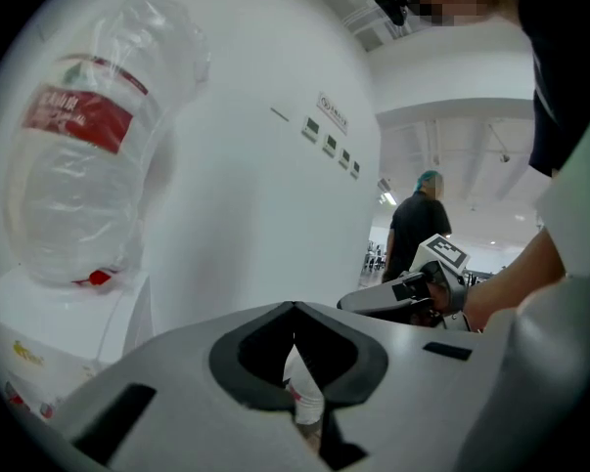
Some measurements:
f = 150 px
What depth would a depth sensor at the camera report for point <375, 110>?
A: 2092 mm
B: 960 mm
B
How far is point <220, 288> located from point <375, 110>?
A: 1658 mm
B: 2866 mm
A
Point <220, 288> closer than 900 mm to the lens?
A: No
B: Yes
B
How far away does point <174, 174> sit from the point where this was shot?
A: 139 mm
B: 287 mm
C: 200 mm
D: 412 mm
B
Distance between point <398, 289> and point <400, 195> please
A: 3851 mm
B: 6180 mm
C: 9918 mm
B
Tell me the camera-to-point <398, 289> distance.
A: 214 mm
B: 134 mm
B
